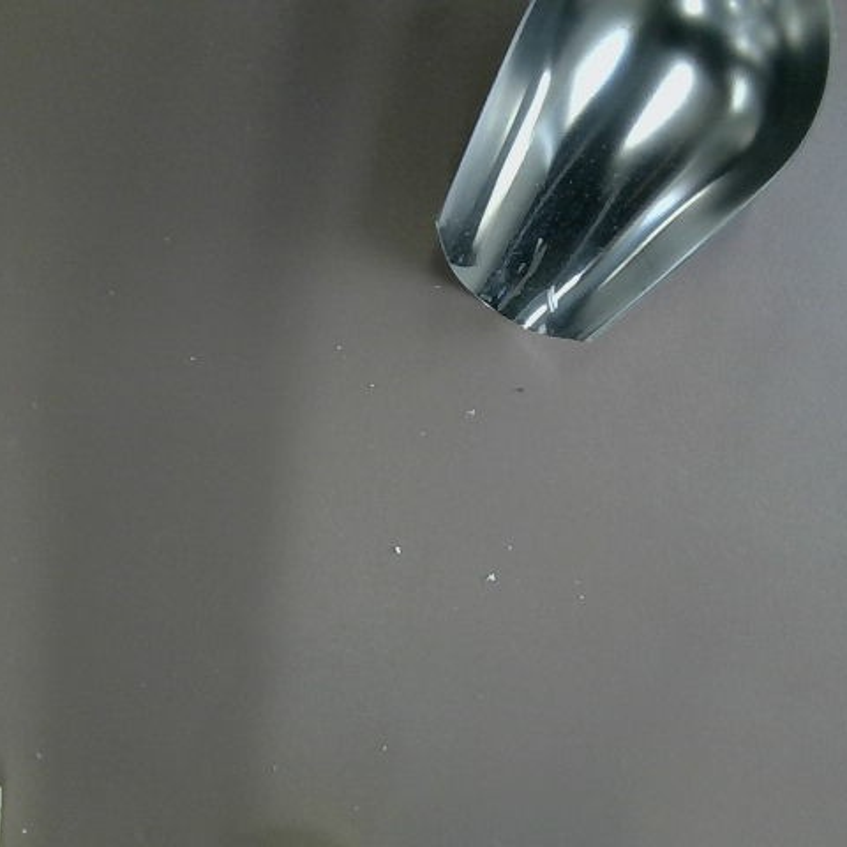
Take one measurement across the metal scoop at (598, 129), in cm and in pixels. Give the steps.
Physical span ≈ 9.3 cm
Edges: (495, 84), (752, 197)
Span in the image = √((752 − 495)² + (197 − 84)²) = 281 px
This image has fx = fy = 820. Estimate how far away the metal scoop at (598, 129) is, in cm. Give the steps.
Depth = focal length × physical span ÷ span in the image = 820 × 9.3 ÷ 281 = 27.1 cm
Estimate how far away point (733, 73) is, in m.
0.27
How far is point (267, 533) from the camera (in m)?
0.32
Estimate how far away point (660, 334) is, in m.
0.31
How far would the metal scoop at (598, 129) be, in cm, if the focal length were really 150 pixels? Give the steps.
Depth = focal length × physical span ÷ span in the image = 150 × 9.3 ÷ 281 = 5.0 cm
